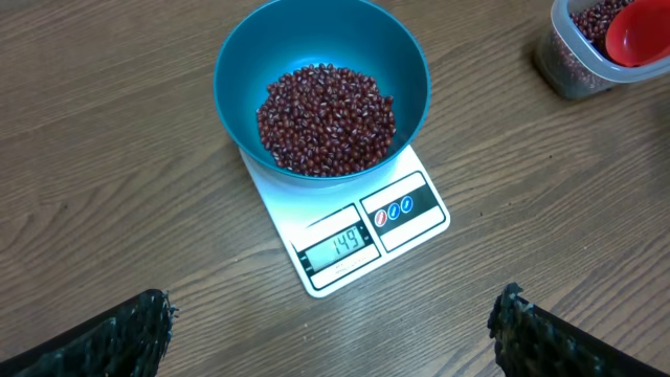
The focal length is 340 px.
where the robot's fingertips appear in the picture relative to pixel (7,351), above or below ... Above
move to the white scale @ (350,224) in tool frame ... 1.3 centimeters to the right, then 9.8 centimeters down, then 20.1 centimeters forward
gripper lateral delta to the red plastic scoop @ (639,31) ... 30.4 centimeters to the right
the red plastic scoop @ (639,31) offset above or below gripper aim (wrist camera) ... 6.5 centimeters up
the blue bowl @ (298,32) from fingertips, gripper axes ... 3.5 centimeters to the left, then 6.4 centimeters up, then 27.6 centimeters forward
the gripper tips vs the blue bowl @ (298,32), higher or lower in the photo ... Lower
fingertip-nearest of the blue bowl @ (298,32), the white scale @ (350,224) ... The white scale
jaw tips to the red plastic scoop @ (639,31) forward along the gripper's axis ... 30.4 centimeters
